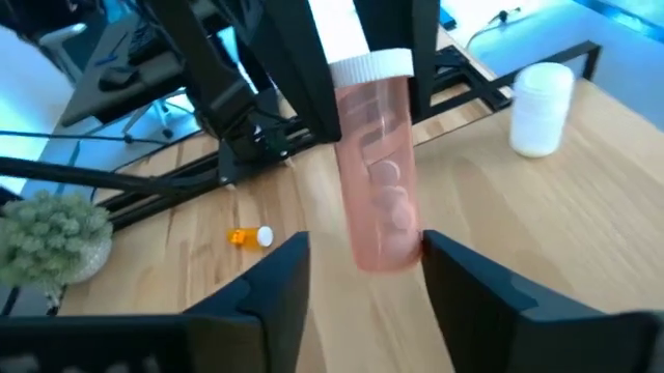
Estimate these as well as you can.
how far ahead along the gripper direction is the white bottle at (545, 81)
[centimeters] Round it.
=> 12 cm more.
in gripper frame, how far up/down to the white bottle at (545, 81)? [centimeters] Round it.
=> Shift 4 cm up.
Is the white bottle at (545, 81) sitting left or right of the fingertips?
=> right
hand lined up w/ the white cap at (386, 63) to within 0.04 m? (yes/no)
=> No
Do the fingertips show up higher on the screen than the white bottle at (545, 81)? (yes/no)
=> No.
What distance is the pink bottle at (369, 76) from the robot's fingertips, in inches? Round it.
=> Looks like 2 in.
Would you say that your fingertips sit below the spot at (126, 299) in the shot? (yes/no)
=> No.
